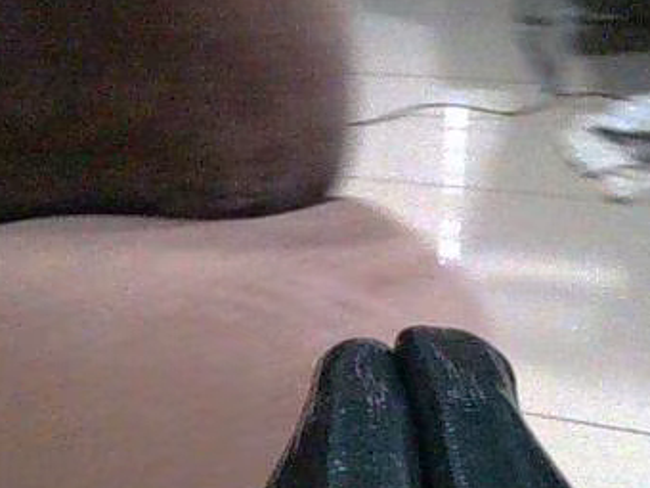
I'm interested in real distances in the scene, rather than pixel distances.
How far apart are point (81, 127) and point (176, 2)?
12.4cm

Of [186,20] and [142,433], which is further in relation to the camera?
[186,20]

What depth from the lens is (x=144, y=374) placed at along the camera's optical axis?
1.394 feet

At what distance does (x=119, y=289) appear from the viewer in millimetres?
504

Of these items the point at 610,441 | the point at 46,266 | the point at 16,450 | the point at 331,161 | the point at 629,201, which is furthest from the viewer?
the point at 629,201

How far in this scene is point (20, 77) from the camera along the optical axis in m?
0.604

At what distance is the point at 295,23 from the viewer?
58.2 centimetres

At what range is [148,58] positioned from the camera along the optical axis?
584 millimetres

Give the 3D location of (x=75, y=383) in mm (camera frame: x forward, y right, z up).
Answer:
(420, -135, -75)

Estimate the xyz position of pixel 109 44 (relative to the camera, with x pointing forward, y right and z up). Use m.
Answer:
(0.586, -0.157, 0.144)

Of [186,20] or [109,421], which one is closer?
[109,421]

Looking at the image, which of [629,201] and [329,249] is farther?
[629,201]

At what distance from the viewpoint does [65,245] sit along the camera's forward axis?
1.906ft

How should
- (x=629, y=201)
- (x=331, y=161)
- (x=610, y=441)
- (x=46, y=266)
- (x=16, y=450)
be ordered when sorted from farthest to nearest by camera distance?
(x=629, y=201)
(x=610, y=441)
(x=331, y=161)
(x=46, y=266)
(x=16, y=450)

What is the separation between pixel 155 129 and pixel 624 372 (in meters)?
0.660

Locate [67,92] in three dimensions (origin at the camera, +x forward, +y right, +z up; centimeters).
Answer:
(60.5, -19.5, 11.3)

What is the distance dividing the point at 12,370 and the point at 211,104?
0.814ft

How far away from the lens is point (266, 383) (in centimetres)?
41.9

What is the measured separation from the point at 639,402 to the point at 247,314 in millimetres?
626

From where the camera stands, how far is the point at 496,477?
2.53 inches

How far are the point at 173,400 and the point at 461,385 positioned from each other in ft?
1.144

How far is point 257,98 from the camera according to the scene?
587 mm

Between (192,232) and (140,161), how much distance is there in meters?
0.076
